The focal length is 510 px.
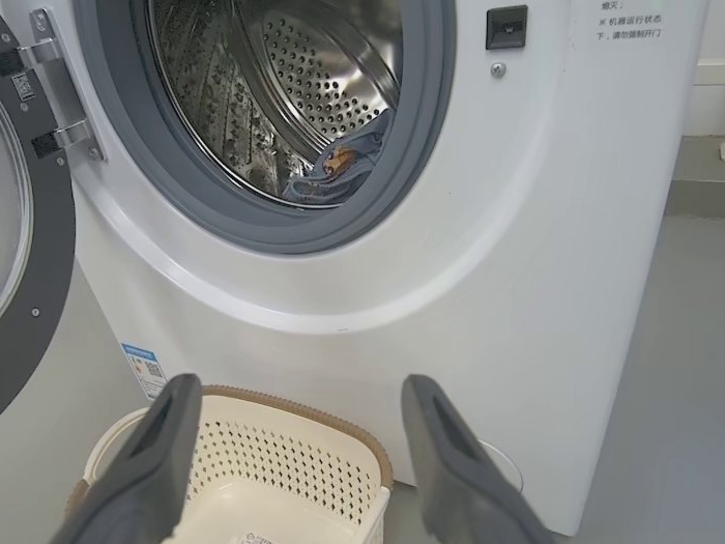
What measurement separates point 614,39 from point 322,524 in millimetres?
491

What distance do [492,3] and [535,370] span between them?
25.3cm

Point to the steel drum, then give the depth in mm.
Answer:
[297,69], 686 mm

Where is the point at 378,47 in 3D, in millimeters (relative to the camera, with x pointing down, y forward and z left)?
(-281, 662, -18)

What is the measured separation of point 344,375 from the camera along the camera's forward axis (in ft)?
1.625

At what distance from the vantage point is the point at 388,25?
2.137 ft

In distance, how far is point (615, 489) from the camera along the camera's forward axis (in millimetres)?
555

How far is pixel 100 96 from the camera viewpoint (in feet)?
1.467

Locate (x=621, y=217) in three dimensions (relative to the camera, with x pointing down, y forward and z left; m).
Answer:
(-0.031, 0.321, -0.149)

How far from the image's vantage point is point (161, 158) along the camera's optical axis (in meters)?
0.472

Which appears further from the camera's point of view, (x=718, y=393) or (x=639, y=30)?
(x=718, y=393)

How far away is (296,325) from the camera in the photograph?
49.2 cm

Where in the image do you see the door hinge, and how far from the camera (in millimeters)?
(53, 91), 439 millimeters

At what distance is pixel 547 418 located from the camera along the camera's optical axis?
42.4 cm

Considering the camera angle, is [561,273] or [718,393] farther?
[718,393]

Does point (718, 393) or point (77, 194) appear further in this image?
point (718, 393)

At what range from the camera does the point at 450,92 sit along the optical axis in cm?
33.9

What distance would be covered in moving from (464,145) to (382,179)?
2.48 inches

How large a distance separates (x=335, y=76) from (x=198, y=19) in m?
0.183
